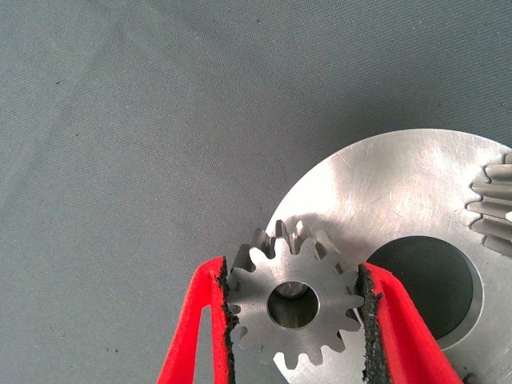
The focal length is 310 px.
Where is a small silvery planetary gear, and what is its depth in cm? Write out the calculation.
Position in the image: (292, 300)
Endpoints: (236, 260), (339, 333)
Apparent span = sqrt((339 - 236)^2 + (333 - 260)^2) = 126 px
Real span ≈ 3.6 cm
Depth = focal length * real span / apparent span = 310 * 3.6 / 126 = 8.9 cm
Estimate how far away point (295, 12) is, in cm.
13.0
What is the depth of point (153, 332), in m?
0.152
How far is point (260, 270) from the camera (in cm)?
8.7
